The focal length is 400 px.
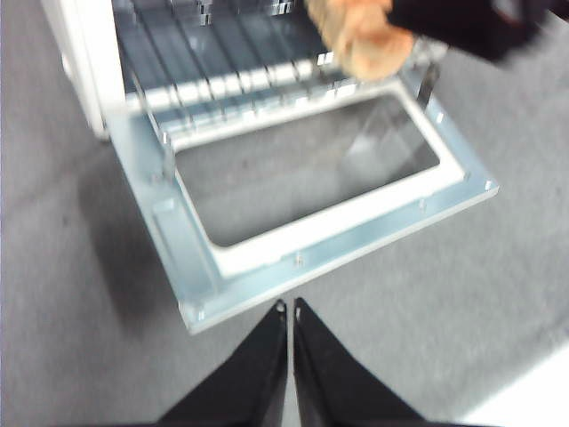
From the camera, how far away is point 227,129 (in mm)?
326

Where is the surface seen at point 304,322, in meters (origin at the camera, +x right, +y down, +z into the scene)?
(0.003, 0.027, 0.102)

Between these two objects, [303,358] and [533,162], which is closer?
[303,358]

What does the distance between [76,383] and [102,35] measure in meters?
0.211

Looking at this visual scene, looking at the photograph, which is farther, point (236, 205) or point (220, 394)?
point (236, 205)

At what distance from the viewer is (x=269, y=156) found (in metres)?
0.369

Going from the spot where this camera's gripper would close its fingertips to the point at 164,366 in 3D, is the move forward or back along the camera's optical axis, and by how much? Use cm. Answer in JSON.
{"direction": "forward", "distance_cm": 15.0}

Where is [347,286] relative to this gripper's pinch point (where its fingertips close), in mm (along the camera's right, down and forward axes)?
(45, 31, 210)

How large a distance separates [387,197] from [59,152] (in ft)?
0.865

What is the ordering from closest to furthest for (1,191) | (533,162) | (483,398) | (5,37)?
(1,191), (483,398), (5,37), (533,162)

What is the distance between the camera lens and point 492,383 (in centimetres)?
32.9

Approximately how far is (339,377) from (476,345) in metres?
0.311

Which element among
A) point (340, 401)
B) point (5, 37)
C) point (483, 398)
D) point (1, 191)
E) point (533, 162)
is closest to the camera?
point (340, 401)

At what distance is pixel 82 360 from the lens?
261 millimetres

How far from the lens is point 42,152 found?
1.032ft

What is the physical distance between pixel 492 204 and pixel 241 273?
283mm

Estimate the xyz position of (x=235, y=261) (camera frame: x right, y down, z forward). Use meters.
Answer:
(-0.038, 0.033, 0.273)

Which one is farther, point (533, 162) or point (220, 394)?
point (533, 162)

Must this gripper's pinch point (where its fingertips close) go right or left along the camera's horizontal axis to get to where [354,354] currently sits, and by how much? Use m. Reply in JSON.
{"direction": "right", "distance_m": 0.047}

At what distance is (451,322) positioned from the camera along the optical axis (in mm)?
343

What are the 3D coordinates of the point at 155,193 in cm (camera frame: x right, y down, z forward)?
(-9.4, -1.4, 27.9)

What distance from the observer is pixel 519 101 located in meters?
0.497

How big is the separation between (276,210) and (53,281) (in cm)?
17.1

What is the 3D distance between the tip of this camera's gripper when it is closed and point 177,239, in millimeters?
165

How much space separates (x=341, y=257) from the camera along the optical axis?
0.296m

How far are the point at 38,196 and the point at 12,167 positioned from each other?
0.031 meters

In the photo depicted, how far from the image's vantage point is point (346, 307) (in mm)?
325
